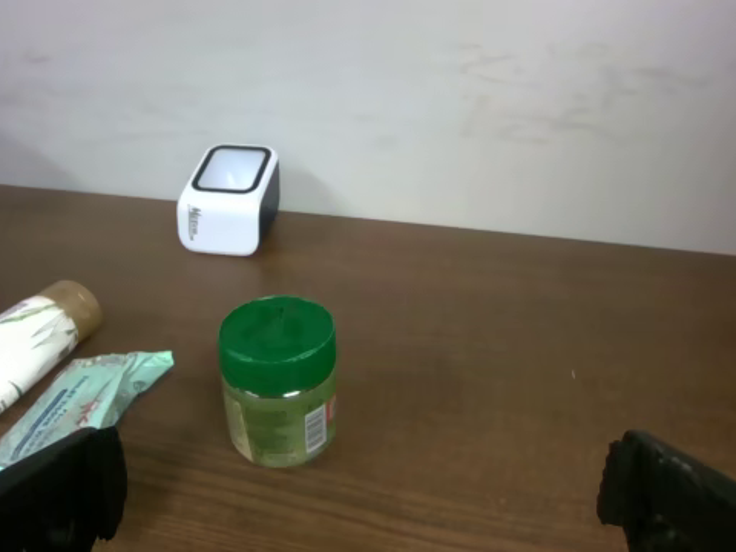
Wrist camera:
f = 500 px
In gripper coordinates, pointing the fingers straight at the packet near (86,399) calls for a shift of 6.3 in left and 4.6 in down.
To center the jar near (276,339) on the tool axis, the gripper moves 1.8 in left and 3.0 in down.
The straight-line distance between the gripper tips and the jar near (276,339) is 7.3 in.
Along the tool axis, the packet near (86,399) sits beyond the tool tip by 6.4 in.
